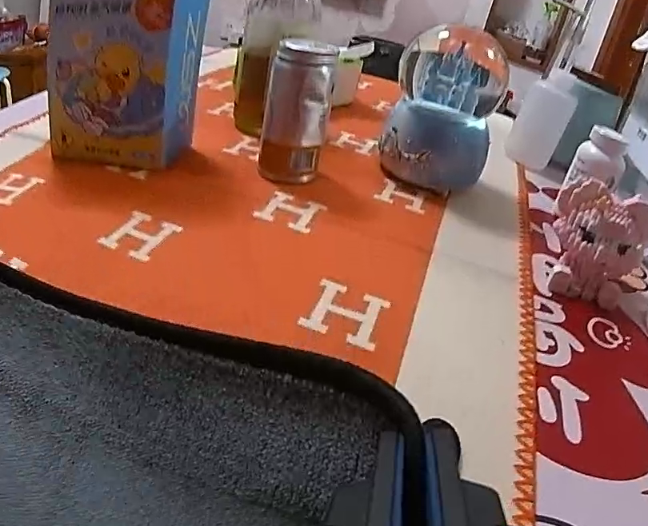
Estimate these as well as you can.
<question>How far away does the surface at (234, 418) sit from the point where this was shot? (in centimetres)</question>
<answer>About 17.6 cm</answer>
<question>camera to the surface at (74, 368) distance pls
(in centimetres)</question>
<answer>About 19.2 cm</answer>
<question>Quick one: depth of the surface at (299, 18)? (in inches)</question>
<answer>About 17.1 in</answer>
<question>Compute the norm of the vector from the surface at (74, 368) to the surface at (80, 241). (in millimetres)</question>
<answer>About 138 mm</answer>
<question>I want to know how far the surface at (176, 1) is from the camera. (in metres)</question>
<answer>About 0.320 m</answer>
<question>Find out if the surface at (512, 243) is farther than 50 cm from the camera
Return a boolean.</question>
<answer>False</answer>
